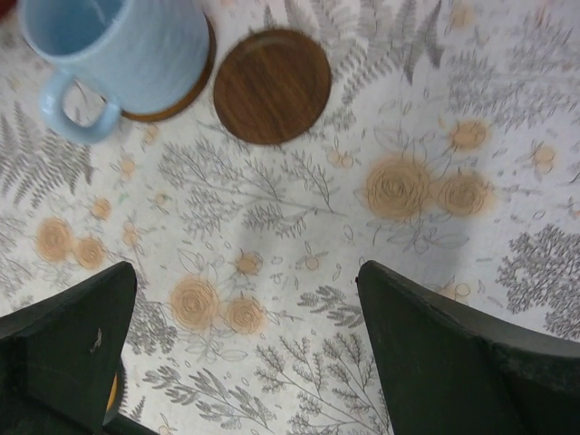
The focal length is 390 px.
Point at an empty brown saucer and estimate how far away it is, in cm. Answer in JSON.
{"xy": [271, 86], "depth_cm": 29.1}
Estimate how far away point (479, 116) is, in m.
0.253
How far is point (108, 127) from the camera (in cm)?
30.0
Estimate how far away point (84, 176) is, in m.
0.343
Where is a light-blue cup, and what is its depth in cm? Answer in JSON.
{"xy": [122, 49], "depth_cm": 23.6}
